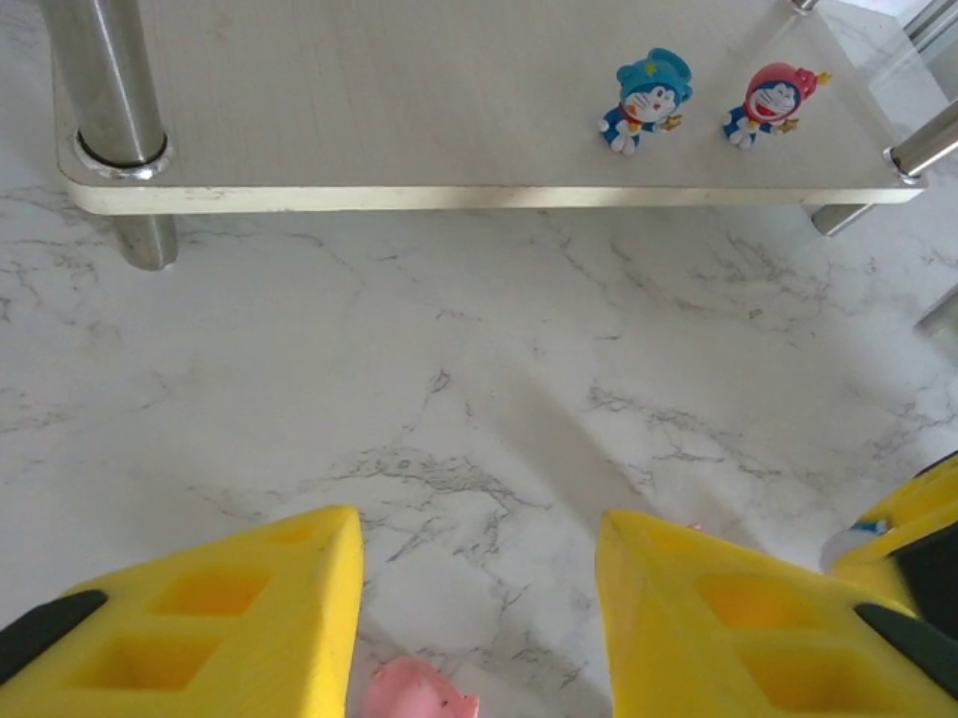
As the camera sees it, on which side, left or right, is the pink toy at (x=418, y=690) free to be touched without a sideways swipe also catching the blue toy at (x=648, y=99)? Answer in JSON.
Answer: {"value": "left"}
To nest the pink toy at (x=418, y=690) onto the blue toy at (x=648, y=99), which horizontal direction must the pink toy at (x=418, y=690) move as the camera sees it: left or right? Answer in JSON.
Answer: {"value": "right"}
